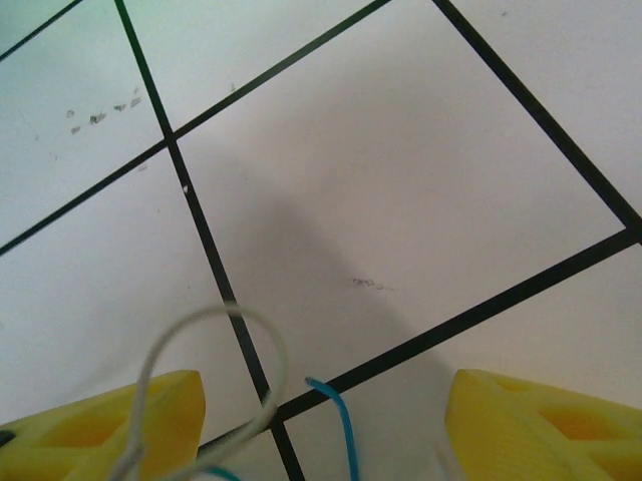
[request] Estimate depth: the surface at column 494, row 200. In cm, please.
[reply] Maybe 10.2 centimeters.
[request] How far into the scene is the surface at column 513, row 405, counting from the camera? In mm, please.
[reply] That's 70 millimeters.
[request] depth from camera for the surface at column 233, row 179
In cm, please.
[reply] Somewhere near 12.8 centimeters.
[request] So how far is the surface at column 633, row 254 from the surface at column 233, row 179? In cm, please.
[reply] Around 10.9 centimeters, point to point.
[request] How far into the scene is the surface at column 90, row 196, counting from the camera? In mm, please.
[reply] Roughly 145 millimeters.
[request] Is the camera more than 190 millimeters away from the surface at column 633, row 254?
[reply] No.
